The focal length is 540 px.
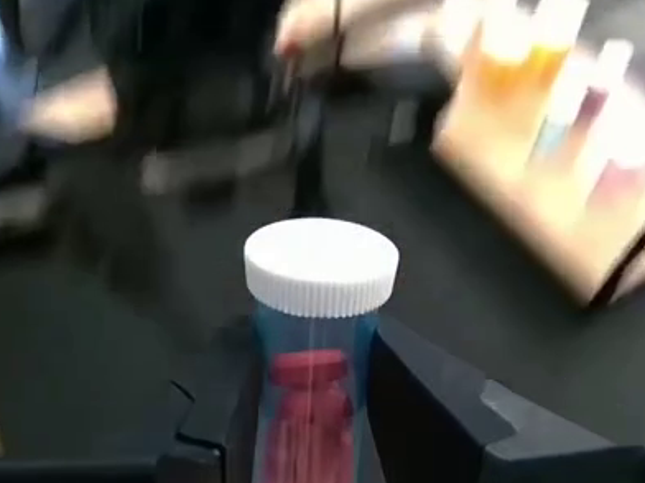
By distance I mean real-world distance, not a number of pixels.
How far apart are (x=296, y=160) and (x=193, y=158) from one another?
0.040 m

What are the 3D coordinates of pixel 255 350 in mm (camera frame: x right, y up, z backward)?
(-11, -18, -89)

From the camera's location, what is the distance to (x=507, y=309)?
50.5 cm

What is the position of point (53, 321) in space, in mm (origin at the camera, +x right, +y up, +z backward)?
(-271, -80, -515)

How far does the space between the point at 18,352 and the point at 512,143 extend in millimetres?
531

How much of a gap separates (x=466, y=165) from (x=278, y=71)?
386 millimetres

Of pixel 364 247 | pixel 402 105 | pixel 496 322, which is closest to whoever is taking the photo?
pixel 364 247

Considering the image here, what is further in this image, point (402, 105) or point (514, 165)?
point (514, 165)

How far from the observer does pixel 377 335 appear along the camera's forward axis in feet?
0.309

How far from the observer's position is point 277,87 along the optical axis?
194 millimetres

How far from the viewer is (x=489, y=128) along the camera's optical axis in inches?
22.47

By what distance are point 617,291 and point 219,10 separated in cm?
43.7

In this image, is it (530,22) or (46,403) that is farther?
(530,22)

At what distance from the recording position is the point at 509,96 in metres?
0.595

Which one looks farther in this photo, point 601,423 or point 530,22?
point 530,22

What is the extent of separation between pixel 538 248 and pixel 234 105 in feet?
1.261

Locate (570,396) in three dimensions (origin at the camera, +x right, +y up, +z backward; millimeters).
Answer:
(202, -128, -458)

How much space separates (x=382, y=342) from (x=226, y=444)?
36 millimetres

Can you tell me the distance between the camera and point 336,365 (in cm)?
9.1

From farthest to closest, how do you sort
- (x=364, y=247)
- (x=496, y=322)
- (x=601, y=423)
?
(x=496, y=322) → (x=601, y=423) → (x=364, y=247)

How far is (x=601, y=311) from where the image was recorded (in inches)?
19.68

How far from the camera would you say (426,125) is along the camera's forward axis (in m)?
0.220

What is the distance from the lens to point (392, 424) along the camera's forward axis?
8.8 centimetres
